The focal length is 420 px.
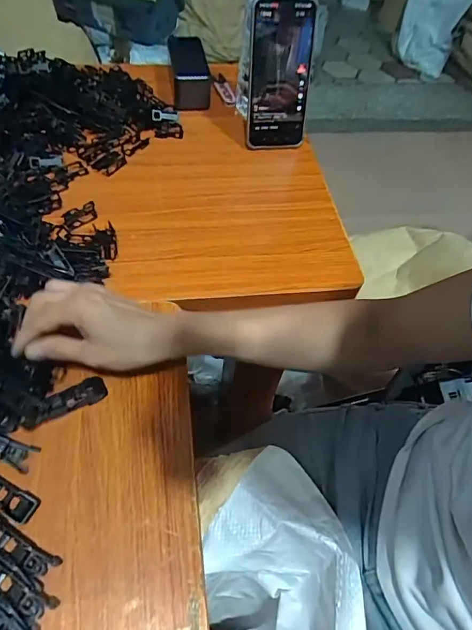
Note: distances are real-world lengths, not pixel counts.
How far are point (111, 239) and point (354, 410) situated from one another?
33.4 centimetres

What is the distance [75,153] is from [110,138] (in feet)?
0.17

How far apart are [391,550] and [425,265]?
2.520ft

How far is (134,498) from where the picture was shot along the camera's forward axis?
0.32m

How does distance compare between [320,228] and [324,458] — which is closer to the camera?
[324,458]

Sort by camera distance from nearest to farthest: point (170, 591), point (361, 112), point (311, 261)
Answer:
point (170, 591)
point (311, 261)
point (361, 112)

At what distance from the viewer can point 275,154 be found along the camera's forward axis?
573 millimetres

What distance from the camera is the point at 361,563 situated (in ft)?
1.25

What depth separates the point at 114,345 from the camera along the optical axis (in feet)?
1.03

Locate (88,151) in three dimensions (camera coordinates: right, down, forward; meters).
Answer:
(-0.191, -0.211, 0.538)

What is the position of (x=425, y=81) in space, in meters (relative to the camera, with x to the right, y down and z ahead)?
(0.851, -1.049, 1.946)

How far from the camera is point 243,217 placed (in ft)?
1.65

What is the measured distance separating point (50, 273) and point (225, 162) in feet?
0.95

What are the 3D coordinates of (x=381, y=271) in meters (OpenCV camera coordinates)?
(0.348, -0.104, 1.034)

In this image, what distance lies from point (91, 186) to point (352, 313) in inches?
13.50

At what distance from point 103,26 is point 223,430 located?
33.81 inches

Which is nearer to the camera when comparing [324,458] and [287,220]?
[324,458]

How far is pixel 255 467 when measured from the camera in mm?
425

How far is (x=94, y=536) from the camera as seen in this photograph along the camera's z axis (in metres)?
0.30

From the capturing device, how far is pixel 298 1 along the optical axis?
0.48m

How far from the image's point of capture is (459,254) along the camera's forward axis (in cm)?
94.5

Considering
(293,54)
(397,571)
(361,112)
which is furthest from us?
(361,112)

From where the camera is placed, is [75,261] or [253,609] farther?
[253,609]
